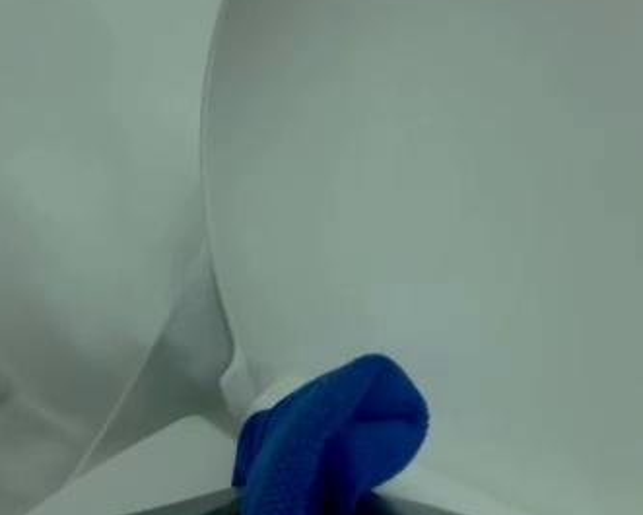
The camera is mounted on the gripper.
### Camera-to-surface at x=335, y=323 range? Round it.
Close to 5 in.

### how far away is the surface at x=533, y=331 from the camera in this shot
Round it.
Close to 3 in.

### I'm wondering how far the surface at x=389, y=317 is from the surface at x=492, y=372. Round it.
About 2 in, straight-line.

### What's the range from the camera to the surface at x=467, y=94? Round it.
Roughly 4 in from the viewpoint.

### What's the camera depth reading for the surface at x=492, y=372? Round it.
Looks like 4 in.

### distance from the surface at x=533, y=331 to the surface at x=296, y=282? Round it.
About 4 in apart.

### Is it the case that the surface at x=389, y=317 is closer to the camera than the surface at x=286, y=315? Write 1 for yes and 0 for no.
1

